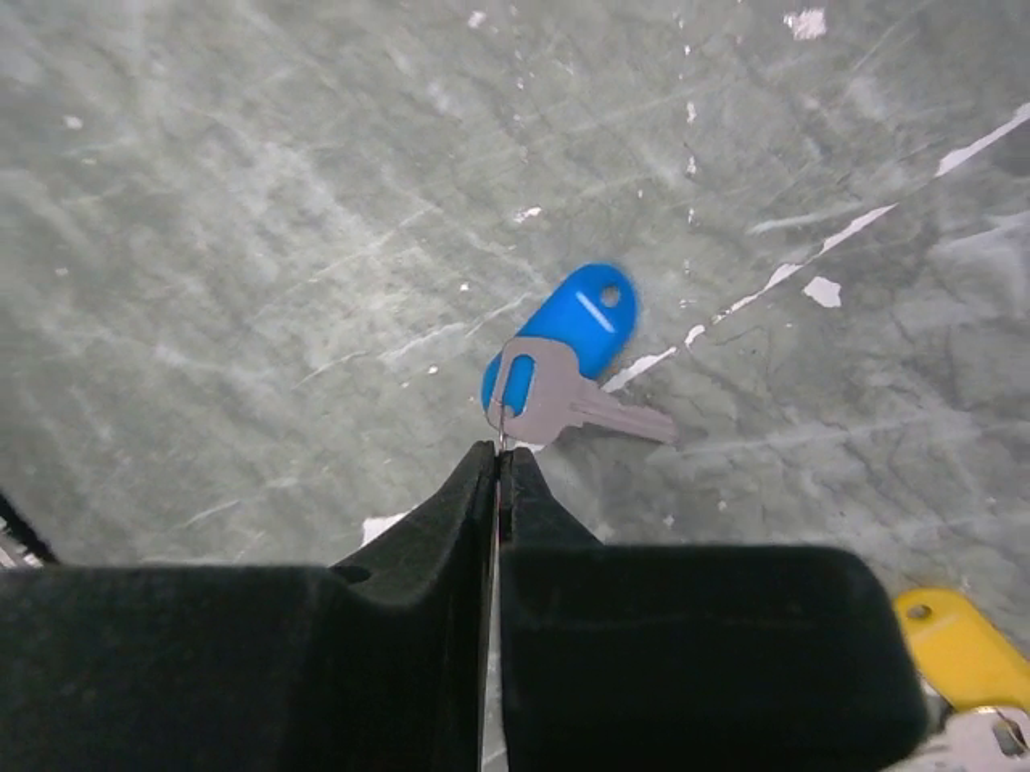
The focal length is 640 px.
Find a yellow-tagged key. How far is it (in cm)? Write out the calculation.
Pixel: (968, 660)
Edge pixels: (931, 685), (992, 625)
Apparent size = √((992 − 931)² + (685 − 625)²) = 86 px
Actual size ≈ 2.3 cm
Depth = focal length × actual size / apparent size = 640 × 2.3 / 86 = 17.1 cm
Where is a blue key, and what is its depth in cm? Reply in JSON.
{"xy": [588, 314], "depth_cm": 15.6}
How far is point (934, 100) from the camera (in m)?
0.136
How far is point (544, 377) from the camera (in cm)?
15.9
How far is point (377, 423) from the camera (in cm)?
18.4
